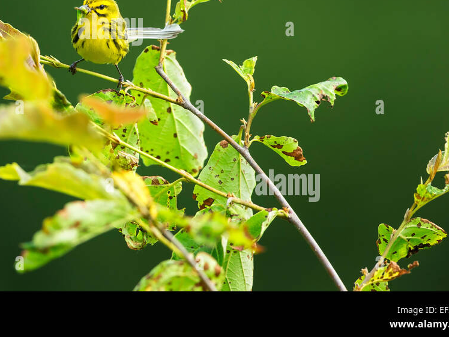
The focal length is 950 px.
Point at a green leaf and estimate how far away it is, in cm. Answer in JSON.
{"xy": [170, 118], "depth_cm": 64.5}
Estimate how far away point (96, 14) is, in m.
0.845
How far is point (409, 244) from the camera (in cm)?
56.8
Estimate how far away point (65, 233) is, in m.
0.392
